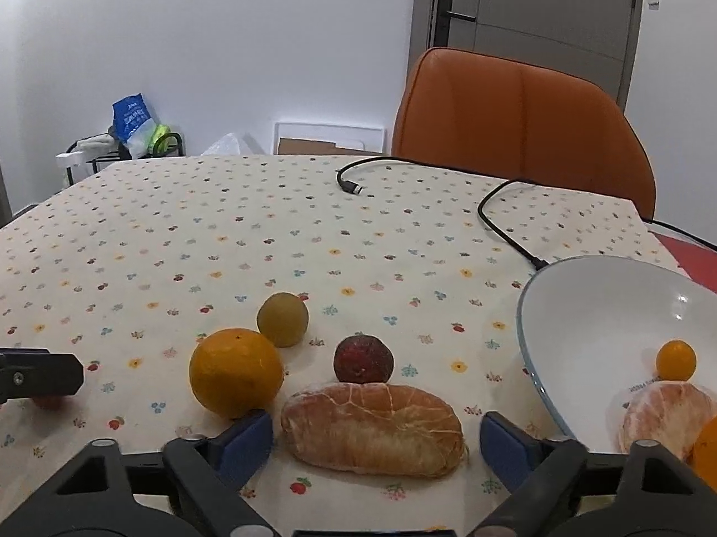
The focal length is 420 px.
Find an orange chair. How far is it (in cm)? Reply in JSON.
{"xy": [519, 123], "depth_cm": 56.4}
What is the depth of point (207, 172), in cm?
41.2
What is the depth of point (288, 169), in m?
0.421
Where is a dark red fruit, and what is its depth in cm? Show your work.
Location: (363, 361)
Edges: (334, 356), (394, 362)
Span in pixels = sqrt((394 - 334)^2 + (362 - 356)^2) = 60 px
True span: about 2.5 cm
Depth = focal length * true span / span in pixels = 420 * 2.5 / 60 = 17.5 cm
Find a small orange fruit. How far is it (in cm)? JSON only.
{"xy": [676, 361], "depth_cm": 17.6}
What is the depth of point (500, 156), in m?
0.564
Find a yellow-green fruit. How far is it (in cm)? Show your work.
Location: (283, 319)
Edges: (264, 301), (303, 336)
Span in pixels = sqrt((303 - 264)^2 + (336 - 301)^2) = 52 px
True span: about 2.5 cm
Depth = focal length * true span / span in pixels = 420 * 2.5 / 52 = 20.2 cm
